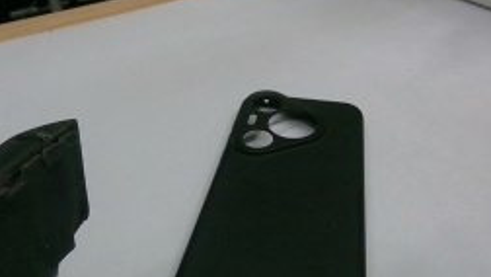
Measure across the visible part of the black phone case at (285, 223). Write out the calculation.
Actual span ~ 7.6 cm
Opposite edges: (197, 223), (363, 223)
Span in pixels = 363 - 197 = 166 px
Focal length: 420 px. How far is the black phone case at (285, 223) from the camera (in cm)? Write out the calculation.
Distance = focal length * actual span / span in pixels = 420 * 7.6 / 166 = 19.2 cm
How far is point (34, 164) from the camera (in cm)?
7.3
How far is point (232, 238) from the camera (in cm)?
18.8
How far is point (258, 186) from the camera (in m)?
0.213
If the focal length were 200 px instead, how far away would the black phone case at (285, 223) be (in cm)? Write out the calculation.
Distance = focal length * actual span / span in pixels = 200 * 7.6 / 166 = 9.2 cm
